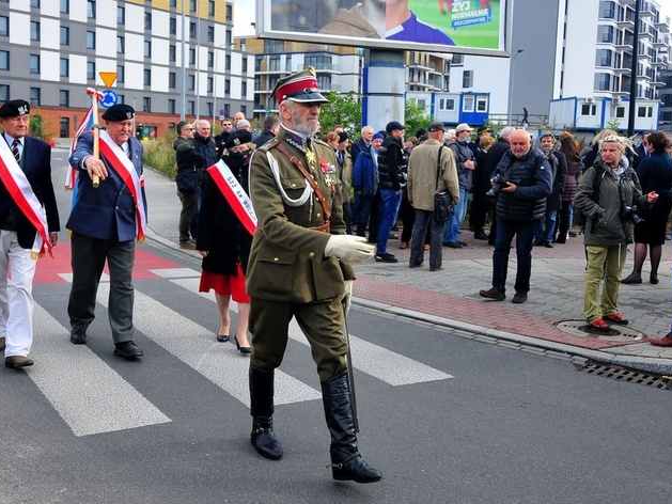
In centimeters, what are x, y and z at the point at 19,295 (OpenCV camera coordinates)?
(-237, 32, 618)

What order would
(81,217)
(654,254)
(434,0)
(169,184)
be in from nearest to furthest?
(81,217), (654,254), (434,0), (169,184)

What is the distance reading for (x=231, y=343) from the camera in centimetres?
731

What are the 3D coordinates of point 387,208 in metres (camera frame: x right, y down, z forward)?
(0.78, -0.66, 12.68)

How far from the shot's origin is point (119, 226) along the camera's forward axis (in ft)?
21.9

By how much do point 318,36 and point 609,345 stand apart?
1258 centimetres

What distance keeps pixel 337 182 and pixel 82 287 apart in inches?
126

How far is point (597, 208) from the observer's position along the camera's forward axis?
7906 mm

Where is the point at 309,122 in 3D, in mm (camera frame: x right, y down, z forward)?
(-142, -687, 4389)

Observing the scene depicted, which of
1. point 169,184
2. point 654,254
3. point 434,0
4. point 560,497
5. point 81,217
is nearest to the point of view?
point 560,497

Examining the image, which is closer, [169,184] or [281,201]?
[281,201]

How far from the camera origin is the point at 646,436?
17.1 feet

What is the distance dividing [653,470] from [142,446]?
113 inches

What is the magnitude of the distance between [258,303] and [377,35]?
1558 cm

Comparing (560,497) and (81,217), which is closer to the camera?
(560,497)

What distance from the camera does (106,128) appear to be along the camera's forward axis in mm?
6803

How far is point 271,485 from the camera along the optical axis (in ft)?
14.0

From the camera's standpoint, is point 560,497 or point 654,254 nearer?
point 560,497

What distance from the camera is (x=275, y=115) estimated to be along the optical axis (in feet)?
25.4

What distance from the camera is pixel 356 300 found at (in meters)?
9.37

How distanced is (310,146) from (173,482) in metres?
1.89

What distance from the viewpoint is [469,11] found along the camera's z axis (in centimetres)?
2030

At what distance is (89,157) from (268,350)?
2789 millimetres
